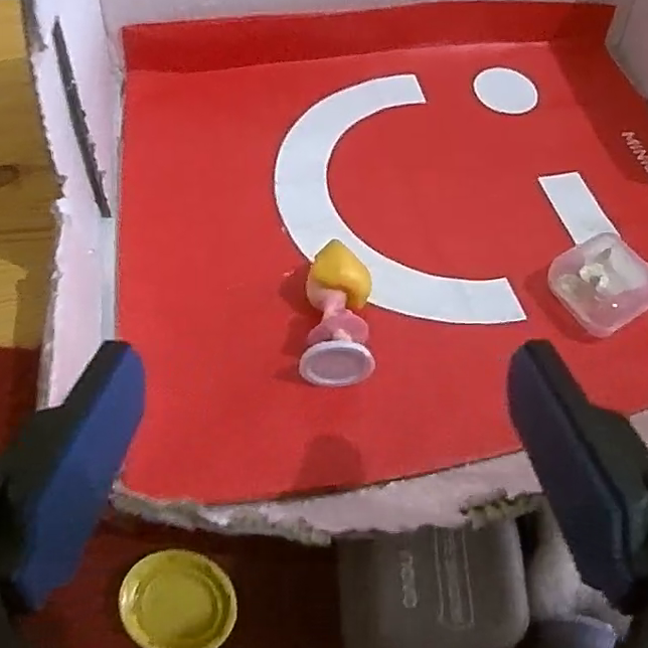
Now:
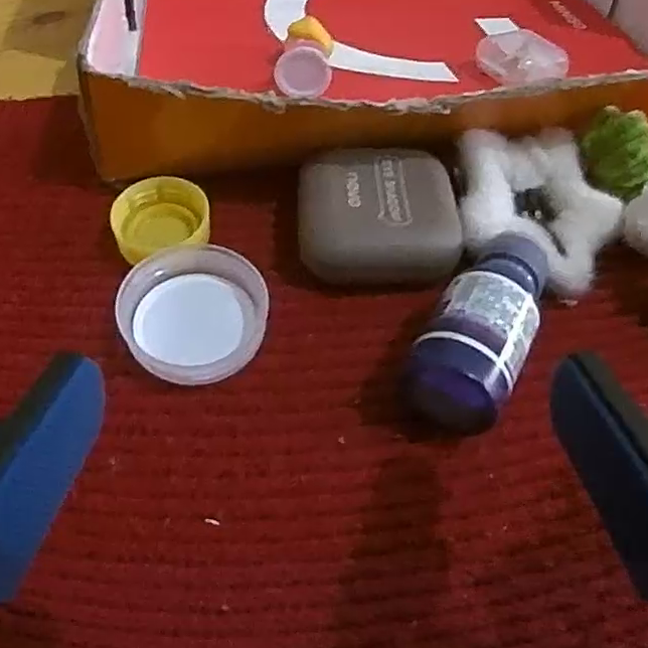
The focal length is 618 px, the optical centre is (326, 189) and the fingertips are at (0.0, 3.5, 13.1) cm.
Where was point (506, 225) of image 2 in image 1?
[577, 601]
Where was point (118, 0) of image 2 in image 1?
[82, 211]
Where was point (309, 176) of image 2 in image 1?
[352, 564]
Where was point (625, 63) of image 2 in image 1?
out of view
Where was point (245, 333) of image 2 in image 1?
out of view
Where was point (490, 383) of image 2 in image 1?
out of view
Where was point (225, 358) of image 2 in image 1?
out of view
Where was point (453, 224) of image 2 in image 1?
[520, 612]
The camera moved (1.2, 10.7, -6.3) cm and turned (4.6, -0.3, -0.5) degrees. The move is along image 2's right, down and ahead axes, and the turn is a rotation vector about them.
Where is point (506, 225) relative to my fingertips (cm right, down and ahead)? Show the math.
Same point in image 1: (577, 601)
Lens distortion: too large to triangulate
Depth ≈ 18.5 cm
Right of the camera ≈ 5.6 cm
Down from the camera ≈ 1.1 cm
From the fingertips = (right, down, depth) − fingertips = (5.6, 1.1, 18.5) − (0.0, 3.5, 13.1) = (5.6, -2.4, 5.4) cm
Between the fingers? no
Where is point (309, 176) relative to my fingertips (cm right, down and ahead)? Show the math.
Same point in image 1: (352, 564)
Lens distortion: too large to triangulate
Depth ≈ 19.1 cm
Right of the camera = (x − centre x) × depth ÷ focal length = (309 − 326) × 19.1 ÷ 618 = -0.5 cm
Down from the camera = (y − centre y) × depth ÷ focal length = (176 − 189) × 19.1 ÷ 618 = -0.4 cm
From the fingertips = (right, down, depth) − fingertips = (-0.5, -0.4, 19.1) − (0.0, 3.5, 13.1) = (-0.5, -3.9, 6.0) cm
Between the fingers? no
